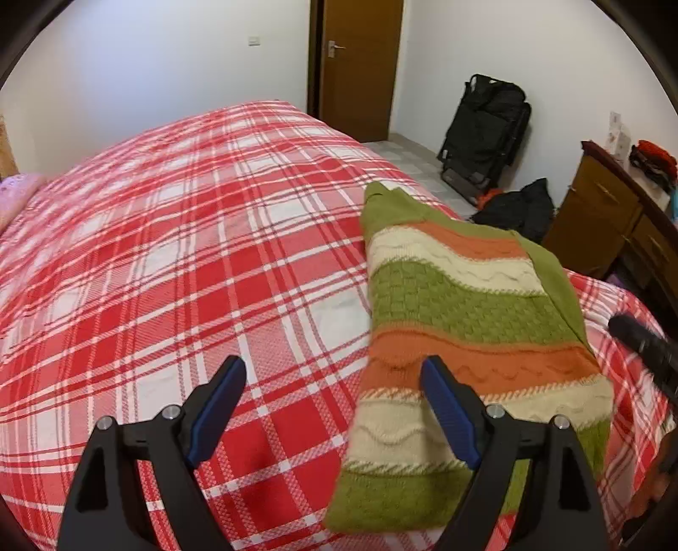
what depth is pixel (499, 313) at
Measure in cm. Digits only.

17.3

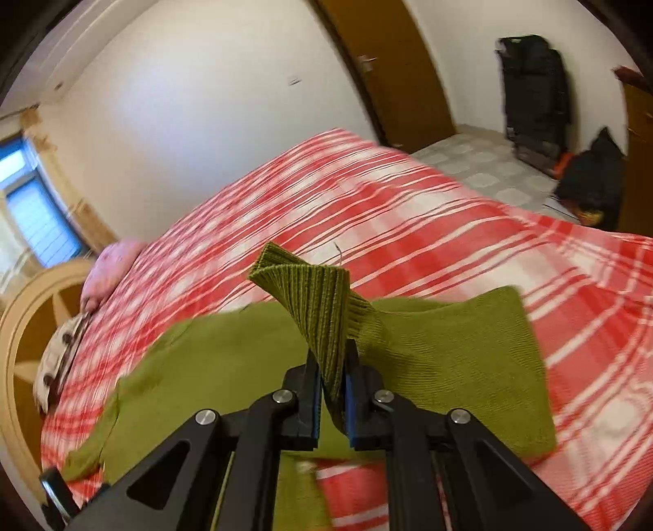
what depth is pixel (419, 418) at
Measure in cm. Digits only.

6.6

